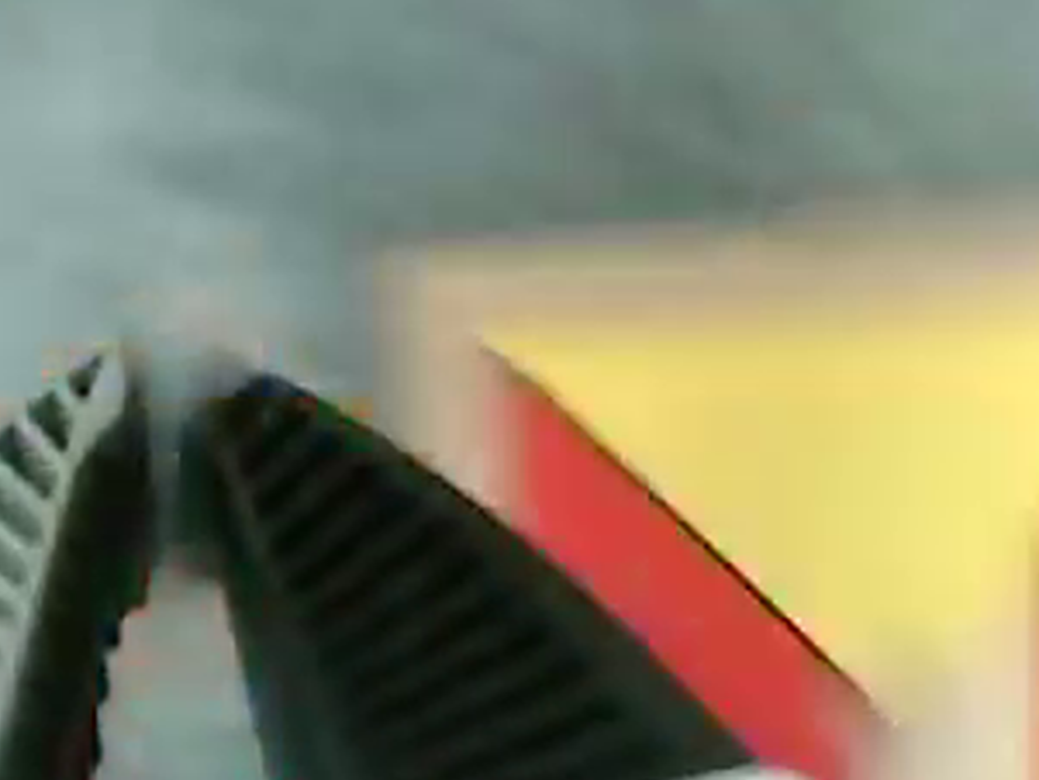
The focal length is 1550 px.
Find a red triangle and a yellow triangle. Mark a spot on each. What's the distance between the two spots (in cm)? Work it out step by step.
Red triangle: at (581, 505), depth ~ 18.7 cm
Yellow triangle: at (888, 453), depth ~ 19.3 cm
Difference across the image ~ 3.9 cm
Depth difference = 19.3 - 18.7 = 0.6 cm
Distance = sqrt(difference across the image**2 + depth difference**2) = sqrt(3.9**2 + 0.6**2) = 3.9 cm
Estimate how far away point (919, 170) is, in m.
0.199
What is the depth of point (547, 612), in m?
0.094
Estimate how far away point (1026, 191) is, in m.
0.201
